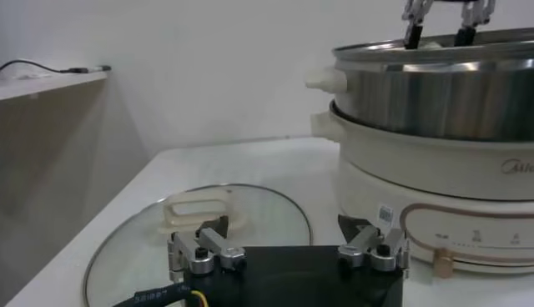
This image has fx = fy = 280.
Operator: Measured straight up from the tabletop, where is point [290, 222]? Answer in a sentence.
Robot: It's 0.0 cm up.
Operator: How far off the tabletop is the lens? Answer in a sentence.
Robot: It's 24.1 cm up.
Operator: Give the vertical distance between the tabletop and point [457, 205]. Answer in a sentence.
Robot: Its height is 8.3 cm.
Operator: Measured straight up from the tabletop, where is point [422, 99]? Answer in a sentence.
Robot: It's 18.1 cm up.
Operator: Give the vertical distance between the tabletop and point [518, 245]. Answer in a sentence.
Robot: It's 4.9 cm up.
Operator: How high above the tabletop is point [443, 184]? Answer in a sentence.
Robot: It's 10.1 cm up.
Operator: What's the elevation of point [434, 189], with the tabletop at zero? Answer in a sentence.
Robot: Its height is 9.5 cm.
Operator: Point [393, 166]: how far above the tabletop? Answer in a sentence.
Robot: It's 11.0 cm up.
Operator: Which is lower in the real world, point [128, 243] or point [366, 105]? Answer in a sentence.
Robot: Point [128, 243] is lower.
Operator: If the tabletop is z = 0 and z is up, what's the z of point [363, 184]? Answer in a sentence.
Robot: It's 7.4 cm up.
